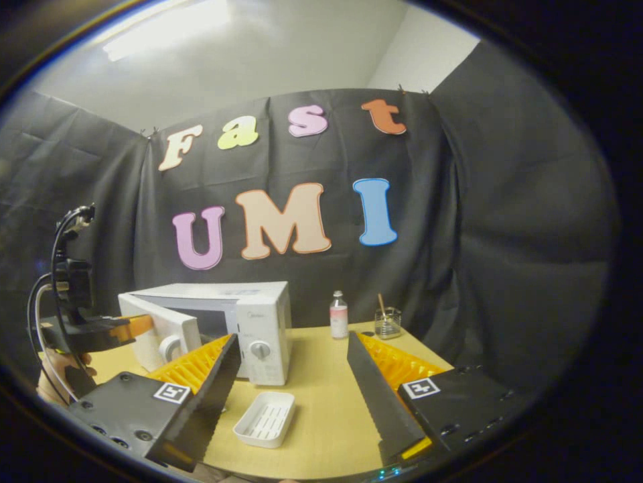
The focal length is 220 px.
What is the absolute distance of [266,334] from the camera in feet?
1.253

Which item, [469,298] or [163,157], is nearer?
[469,298]

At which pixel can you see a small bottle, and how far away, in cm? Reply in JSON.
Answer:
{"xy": [338, 314], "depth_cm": 70.3}

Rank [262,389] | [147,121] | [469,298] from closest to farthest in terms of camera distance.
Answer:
1. [262,389]
2. [469,298]
3. [147,121]

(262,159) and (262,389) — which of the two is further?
(262,159)

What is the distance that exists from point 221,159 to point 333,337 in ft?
3.296

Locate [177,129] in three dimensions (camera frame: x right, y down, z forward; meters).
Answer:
(-0.848, -0.807, 0.932)

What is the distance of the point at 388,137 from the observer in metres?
0.879

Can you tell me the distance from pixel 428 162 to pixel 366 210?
16.15 inches

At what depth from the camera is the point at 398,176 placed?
2.845ft

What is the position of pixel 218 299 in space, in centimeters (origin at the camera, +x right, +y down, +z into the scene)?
(-21.3, 13.8, 39.9)

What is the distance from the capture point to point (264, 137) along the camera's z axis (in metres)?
0.895

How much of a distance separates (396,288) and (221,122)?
1280 mm

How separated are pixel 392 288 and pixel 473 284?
38.0 cm

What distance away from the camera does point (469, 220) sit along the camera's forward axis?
0.764m

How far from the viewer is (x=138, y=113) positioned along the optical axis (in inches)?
29.13

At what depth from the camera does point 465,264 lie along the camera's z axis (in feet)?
2.587

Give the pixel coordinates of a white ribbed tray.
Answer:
[266, 419]

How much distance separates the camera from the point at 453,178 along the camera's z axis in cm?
81.7
